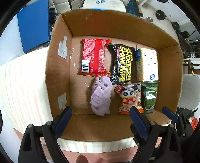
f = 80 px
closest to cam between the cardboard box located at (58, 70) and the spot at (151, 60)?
cardboard box located at (58, 70)
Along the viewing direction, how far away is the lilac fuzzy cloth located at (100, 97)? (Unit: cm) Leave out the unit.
16.8
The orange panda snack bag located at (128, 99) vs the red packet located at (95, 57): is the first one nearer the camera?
no
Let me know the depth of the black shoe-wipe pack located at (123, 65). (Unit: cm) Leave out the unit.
18.8
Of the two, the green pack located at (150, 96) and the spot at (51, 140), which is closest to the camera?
spot at (51, 140)
